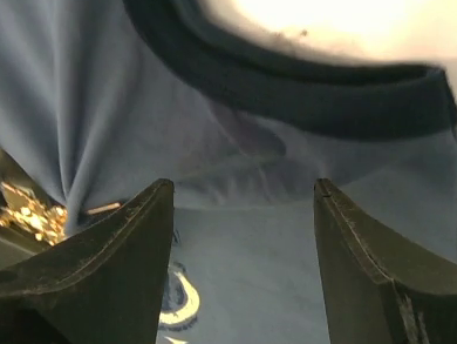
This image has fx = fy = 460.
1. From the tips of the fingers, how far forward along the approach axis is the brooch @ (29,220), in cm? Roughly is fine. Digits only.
1
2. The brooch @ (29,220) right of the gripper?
no
